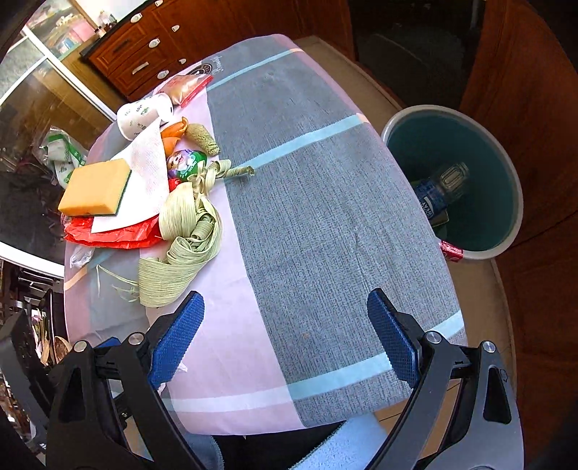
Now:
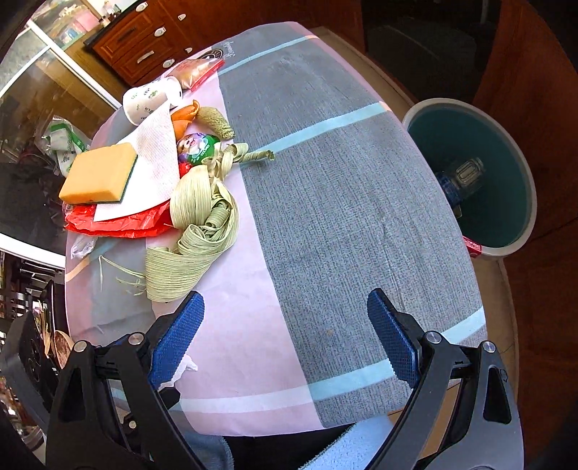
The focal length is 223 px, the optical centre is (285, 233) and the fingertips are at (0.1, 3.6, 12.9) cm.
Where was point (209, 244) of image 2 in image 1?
[194, 255]
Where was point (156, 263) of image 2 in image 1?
[147, 272]
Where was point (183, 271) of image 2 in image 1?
[171, 279]
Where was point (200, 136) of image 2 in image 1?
[188, 153]
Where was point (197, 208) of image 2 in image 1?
[183, 222]
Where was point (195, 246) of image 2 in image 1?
[181, 256]
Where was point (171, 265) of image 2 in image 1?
[161, 274]
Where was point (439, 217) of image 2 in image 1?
[412, 224]
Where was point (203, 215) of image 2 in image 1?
[189, 228]
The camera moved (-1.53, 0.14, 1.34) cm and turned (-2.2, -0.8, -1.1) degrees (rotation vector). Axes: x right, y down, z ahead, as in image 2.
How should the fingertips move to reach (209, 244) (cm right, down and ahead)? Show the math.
Match in image 1: (194, 255)
Lens distortion: too large to triangulate
Depth by eye: about 15.5 cm
Right of the camera: about -5.6 cm
Down from the camera: about 0.8 cm
Offset = (right, down, depth) - fingertips = (-5.6, 0.8, 15.5) - (0.1, 3.6, 12.9) = (-5.7, -2.8, 2.6) cm
Is that point where the fingertips would close? no
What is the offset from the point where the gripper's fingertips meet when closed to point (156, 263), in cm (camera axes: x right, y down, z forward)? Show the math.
Match in image 1: (147, 272)
Lens distortion: too large to triangulate
Depth by eye: about 14.4 cm
Right of the camera: about -9.6 cm
Down from the camera: about 2.2 cm
Offset = (right, down, depth) - fingertips = (-9.6, 2.2, 14.4) - (0.1, 3.6, 12.9) = (-9.7, -1.4, 1.5) cm
Is that point where the fingertips would close? no
